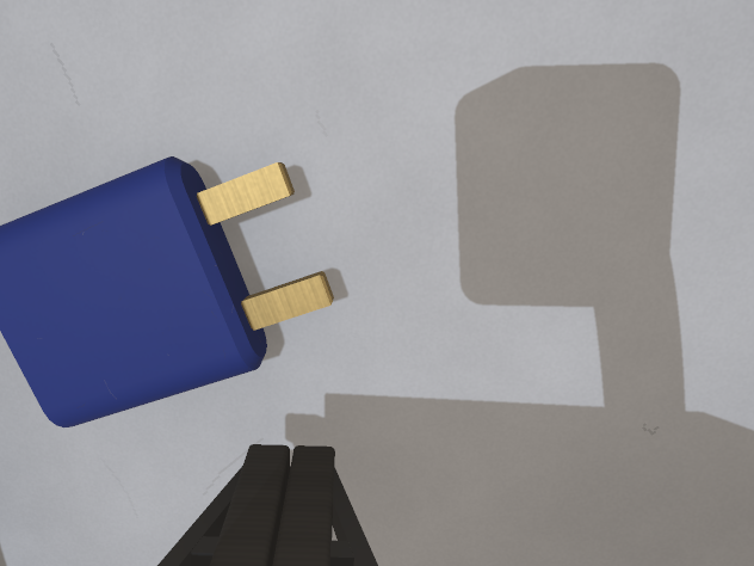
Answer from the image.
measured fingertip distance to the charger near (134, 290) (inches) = 1.8
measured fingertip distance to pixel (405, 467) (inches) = 1.1
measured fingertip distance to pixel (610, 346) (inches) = 2.7
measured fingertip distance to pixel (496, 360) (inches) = 1.9
